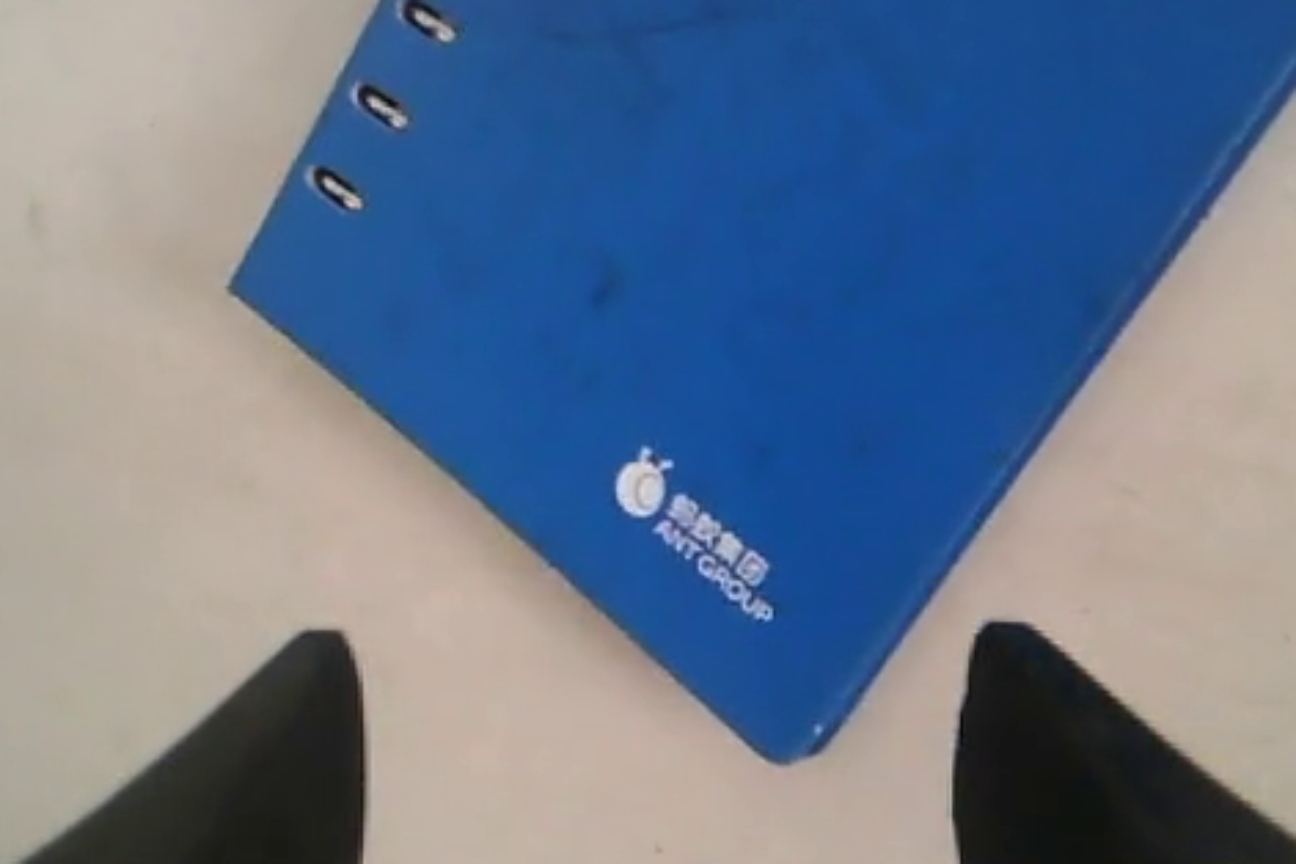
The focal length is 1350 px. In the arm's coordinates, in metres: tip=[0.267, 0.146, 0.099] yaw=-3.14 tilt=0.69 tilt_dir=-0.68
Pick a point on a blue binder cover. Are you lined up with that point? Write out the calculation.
Blue binder cover: pixel (782, 114)
Going straight down, the gripper lands at: (1020, 609)
Error right in the image ~ -0.036 m
Error up in the image ~ 0.080 m
Image right, in the arm's axes = (cos(yaw), sin(yaw)) = (cos(-3.14), sin(-3.14)) = (-1.000, -0.002)
Image up, in the arm's axes = (-sin(yaw), cos(yaw)) = (0.002, -1.000)
Move = error right * image right + error up * image up = -0.036 * (-1.000, -0.002) + 0.080 * (0.002, -1.000) = (0.036, -0.080) m
New position = tip + move = (0.267, 0.146) + (0.036, -0.080) = (0.303, 0.066) m
Distance to move = sqrt(0.036**2 + (-0.080)**2) = 0.088 m
Lined up (within 0.02 m)? 0.088 >= 0.02, so no
